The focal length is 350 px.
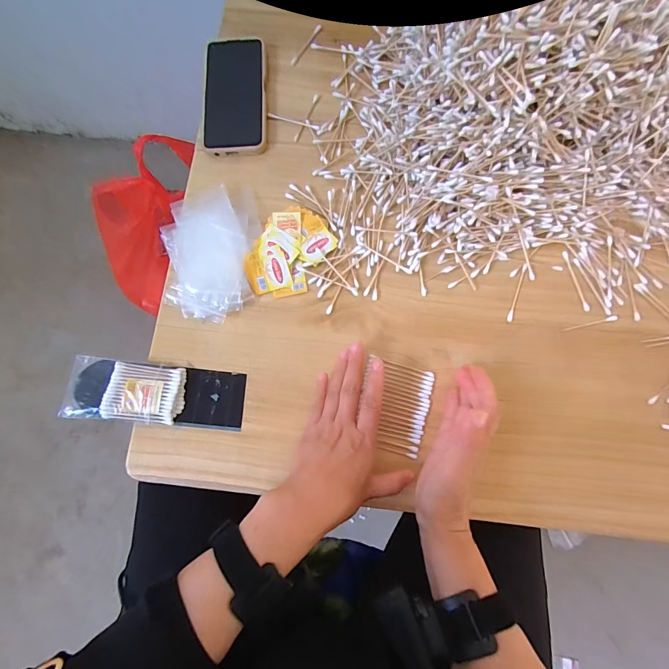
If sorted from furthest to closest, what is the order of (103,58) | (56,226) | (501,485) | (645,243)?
1. (103,58)
2. (56,226)
3. (645,243)
4. (501,485)

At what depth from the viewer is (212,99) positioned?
1.443 feet

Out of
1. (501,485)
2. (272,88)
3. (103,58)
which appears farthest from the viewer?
(103,58)

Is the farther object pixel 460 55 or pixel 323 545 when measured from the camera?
pixel 323 545

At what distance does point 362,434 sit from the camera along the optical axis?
0.322m

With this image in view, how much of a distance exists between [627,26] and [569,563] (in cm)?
97.3

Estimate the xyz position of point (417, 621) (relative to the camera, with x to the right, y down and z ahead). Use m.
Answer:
(0.064, 0.223, 0.273)

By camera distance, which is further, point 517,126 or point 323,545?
point 323,545

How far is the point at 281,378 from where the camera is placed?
0.377m

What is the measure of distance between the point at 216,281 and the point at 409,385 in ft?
0.776

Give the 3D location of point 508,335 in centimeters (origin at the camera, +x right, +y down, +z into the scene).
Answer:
(19.0, 0.1, 38.3)

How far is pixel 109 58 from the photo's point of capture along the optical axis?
1.139m

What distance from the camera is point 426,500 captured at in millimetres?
286

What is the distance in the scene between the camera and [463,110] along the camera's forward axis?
0.383m

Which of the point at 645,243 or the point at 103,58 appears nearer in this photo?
the point at 645,243

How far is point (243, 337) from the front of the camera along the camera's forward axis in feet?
1.264

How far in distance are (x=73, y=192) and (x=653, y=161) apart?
4.064 ft

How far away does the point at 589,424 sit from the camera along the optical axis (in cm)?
35.4

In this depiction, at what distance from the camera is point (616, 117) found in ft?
1.252

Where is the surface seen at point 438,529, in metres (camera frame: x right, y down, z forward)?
(0.083, 0.155, 0.280)

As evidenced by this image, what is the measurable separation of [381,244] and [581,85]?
0.249 metres

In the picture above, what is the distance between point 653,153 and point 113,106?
144.8 centimetres

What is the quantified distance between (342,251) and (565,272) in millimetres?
252
